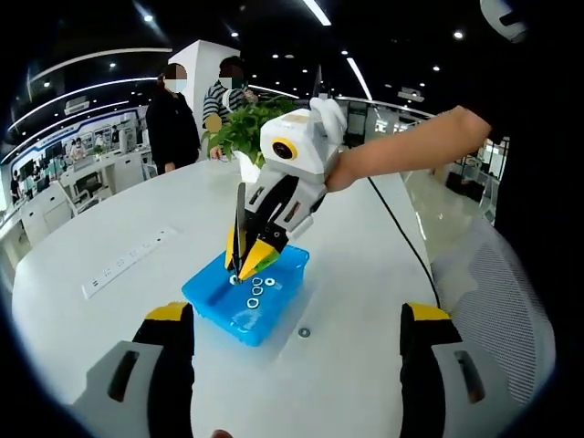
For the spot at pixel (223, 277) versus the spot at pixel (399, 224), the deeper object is the spot at pixel (399, 224).
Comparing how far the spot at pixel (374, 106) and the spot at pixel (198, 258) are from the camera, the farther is the spot at pixel (374, 106).
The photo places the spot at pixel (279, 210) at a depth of 203 millimetres.
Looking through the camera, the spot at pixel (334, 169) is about 223 millimetres away.
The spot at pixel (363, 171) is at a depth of 238 millimetres.
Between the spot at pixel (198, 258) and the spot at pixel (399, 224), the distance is 527 millimetres.
